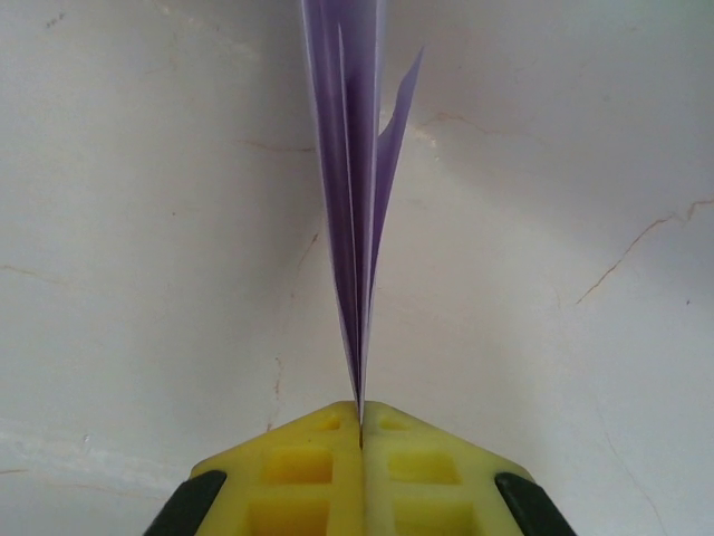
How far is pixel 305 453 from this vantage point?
0.236ft

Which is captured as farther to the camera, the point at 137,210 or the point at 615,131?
the point at 615,131

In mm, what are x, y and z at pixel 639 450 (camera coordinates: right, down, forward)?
(132, 84, 201)

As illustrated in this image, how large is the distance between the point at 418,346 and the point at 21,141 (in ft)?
0.52

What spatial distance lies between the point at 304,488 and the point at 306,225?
118mm

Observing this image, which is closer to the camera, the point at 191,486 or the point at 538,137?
the point at 191,486

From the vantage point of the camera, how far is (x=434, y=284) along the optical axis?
18.0cm

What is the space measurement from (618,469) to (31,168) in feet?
0.87

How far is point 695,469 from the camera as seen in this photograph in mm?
208

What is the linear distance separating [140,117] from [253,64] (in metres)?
0.05

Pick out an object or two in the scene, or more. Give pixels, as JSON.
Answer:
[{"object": "plane", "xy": [349, 201]}]

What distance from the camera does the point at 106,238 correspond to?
15.0 centimetres

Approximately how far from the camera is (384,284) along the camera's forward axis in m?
0.17

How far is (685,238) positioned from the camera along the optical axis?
0.21 meters

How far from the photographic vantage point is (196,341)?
0.15m

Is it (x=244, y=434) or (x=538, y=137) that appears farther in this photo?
(x=538, y=137)

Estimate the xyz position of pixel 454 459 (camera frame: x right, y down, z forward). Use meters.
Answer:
(0.016, 0.030, 0.069)

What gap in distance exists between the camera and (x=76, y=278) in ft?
0.48
